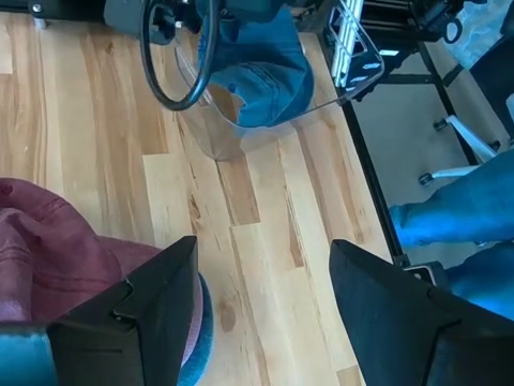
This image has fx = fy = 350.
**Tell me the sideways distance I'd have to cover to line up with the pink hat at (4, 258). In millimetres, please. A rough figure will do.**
left: 184

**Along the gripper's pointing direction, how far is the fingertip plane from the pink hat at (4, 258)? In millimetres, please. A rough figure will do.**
123

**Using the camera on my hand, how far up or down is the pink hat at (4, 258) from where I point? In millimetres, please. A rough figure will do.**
down: 74

